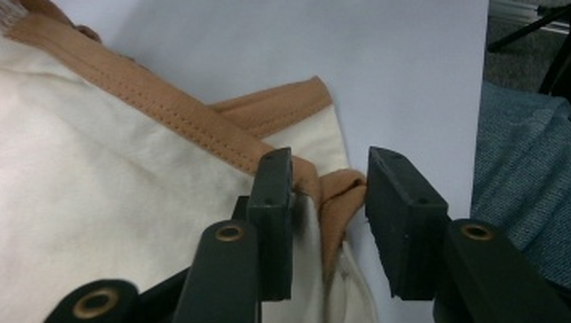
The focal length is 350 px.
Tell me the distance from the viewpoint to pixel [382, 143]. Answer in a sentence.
The distance from the camera to pixel [382, 143] is 13.7cm.

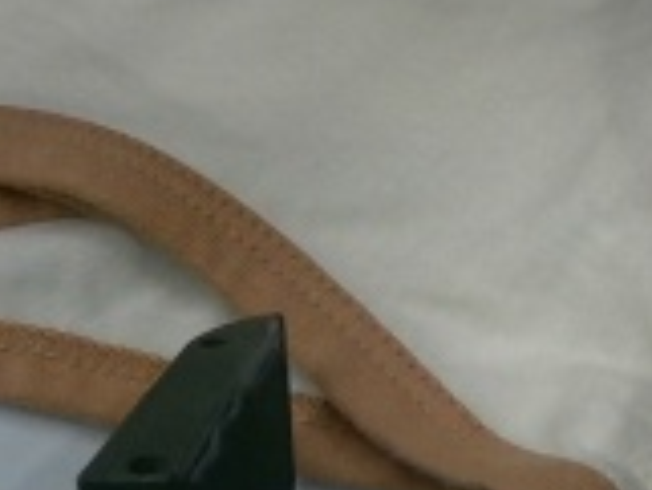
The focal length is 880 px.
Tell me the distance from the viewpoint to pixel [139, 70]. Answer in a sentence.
The distance from the camera to pixel [139, 70] is 14.9cm.

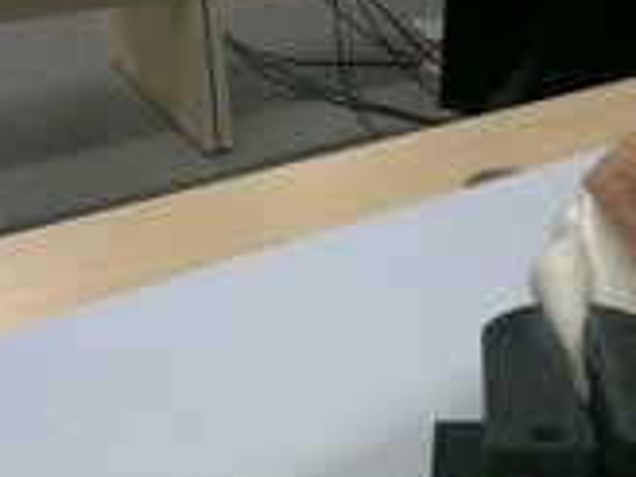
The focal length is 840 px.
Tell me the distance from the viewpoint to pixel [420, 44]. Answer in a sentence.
The distance from the camera to pixel [420, 44] is 226.7cm.

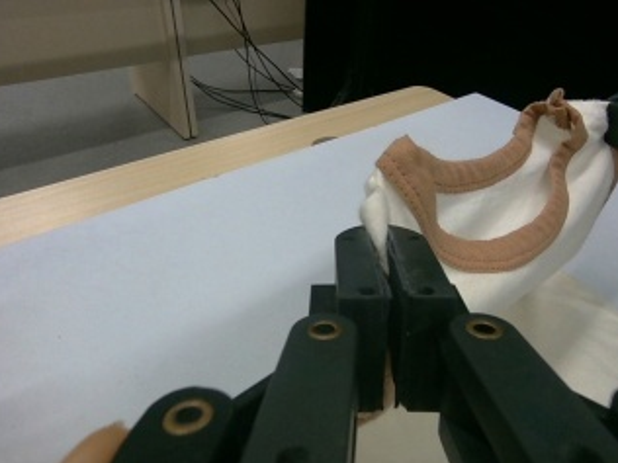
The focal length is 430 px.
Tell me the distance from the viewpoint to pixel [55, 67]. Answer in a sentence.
The distance from the camera to pixel [55, 67] is 141.4cm.

